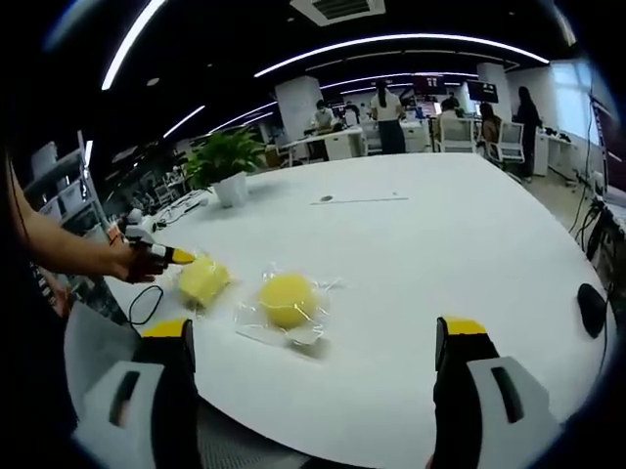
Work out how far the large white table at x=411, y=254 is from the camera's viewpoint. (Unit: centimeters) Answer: 33.0 centimeters
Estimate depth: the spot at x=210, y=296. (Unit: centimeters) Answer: 34.3 centimeters
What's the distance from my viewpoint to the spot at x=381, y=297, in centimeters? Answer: 27.1 centimeters
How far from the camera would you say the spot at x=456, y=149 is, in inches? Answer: 74.8 inches
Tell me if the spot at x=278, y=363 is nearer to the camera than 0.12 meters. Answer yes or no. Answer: no
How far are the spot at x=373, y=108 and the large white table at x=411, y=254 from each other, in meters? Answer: 2.665 meters
